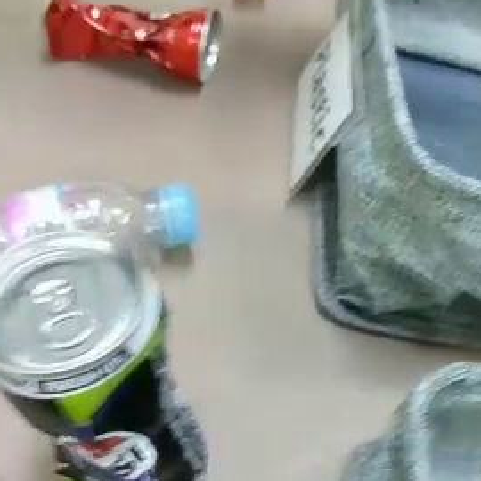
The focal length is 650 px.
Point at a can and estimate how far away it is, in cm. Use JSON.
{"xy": [65, 309], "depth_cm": 17.4}
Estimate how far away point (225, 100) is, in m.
0.42
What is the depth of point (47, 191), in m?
0.29
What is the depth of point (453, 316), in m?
0.33
